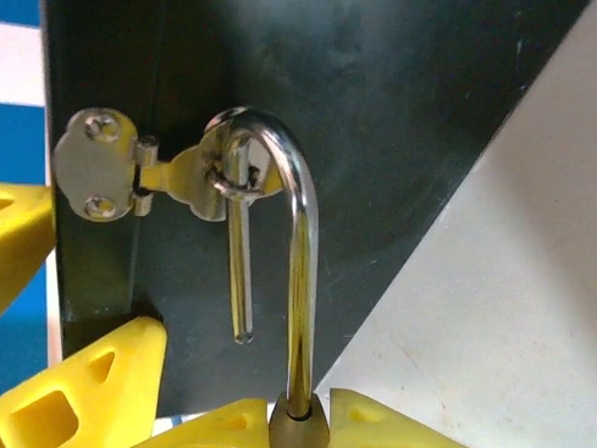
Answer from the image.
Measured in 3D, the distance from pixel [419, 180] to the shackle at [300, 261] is 4.4 centimetres.
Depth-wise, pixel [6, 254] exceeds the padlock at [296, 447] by 4.1 centimetres.
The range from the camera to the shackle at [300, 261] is 7.2 centimetres.
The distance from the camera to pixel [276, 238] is 10.2 centimetres.
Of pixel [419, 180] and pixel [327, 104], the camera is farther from pixel [419, 180].
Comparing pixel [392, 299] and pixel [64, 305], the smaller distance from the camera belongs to pixel [64, 305].
